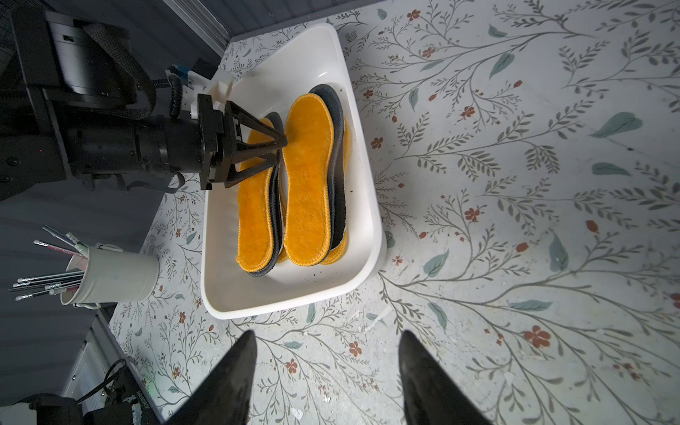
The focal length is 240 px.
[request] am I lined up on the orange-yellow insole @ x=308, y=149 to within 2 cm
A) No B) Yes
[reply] A
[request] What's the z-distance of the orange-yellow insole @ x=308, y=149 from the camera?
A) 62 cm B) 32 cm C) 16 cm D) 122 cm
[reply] B
